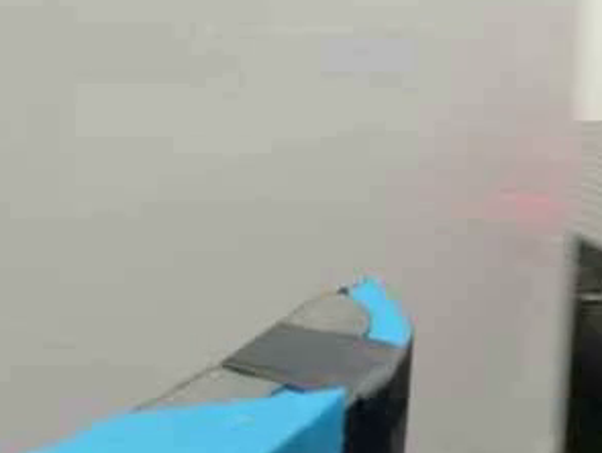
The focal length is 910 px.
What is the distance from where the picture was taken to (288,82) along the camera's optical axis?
0.28 m

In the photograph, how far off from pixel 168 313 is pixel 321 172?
0.07 metres

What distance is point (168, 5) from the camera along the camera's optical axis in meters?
0.25

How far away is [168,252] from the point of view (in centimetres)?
26.9

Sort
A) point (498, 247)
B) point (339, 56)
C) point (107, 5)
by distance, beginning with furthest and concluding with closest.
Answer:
point (498, 247), point (339, 56), point (107, 5)

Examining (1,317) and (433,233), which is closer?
(1,317)

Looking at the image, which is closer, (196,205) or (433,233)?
(196,205)

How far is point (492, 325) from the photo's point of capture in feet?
1.18

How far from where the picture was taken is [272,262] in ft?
0.95

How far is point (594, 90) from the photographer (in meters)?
1.19

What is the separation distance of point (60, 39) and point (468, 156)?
15.6 centimetres

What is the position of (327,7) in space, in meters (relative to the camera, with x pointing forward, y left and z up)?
(0.282, -0.008, 0.068)

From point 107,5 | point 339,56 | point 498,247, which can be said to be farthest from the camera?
point 498,247

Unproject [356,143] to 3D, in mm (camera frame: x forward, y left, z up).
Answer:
(298, -18, 27)

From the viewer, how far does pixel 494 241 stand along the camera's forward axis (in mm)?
350

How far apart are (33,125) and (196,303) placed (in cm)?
7.4

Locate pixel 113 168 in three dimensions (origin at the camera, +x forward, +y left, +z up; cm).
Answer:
(25.5, 5.3, 1.7)

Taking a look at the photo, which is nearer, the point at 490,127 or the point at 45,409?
the point at 45,409

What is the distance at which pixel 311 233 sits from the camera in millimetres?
295

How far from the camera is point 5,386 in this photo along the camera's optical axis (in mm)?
255

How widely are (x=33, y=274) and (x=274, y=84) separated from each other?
0.09m

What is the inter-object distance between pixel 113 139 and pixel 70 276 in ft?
0.13

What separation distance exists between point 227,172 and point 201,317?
1.79 inches
